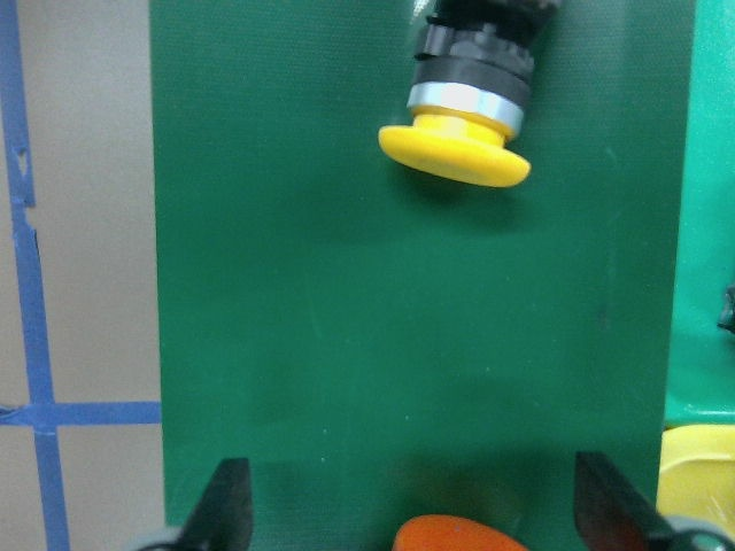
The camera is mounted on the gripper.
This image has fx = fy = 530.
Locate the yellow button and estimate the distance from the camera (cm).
(459,144), 13.2cm
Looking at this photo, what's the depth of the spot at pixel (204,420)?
approximately 15.6cm
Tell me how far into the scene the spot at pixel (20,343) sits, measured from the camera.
approximately 22.3cm
